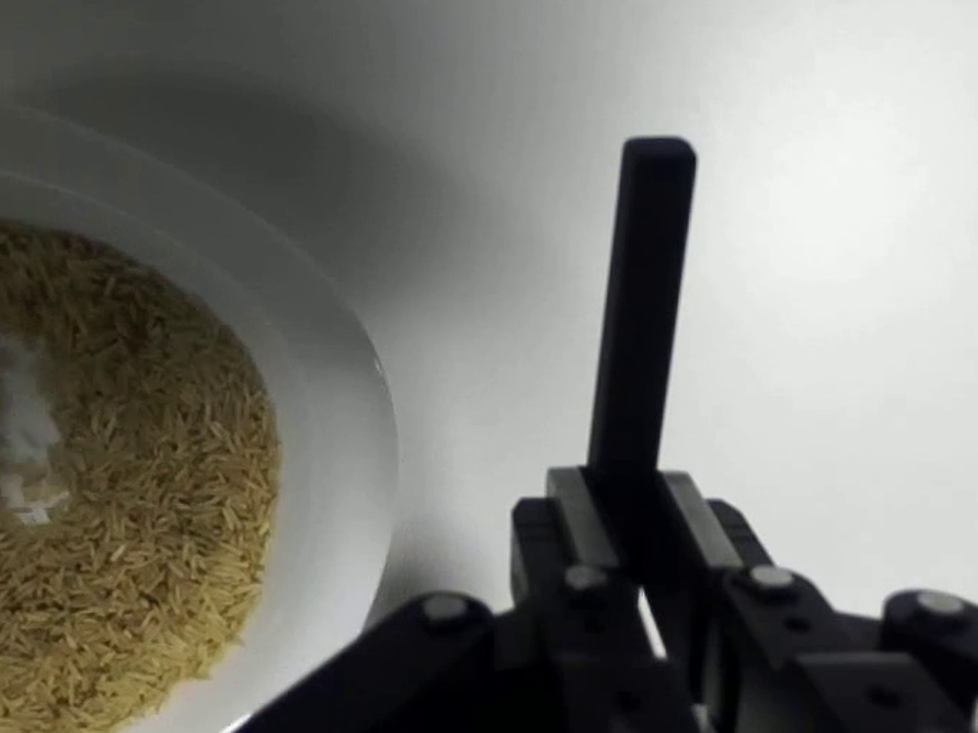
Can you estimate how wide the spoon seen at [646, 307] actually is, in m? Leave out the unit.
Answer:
0.011
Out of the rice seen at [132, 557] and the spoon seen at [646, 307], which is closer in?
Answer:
spoon
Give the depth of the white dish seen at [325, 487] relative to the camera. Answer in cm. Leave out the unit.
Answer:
30.1
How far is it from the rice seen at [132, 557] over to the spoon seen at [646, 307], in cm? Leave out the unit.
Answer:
20.4
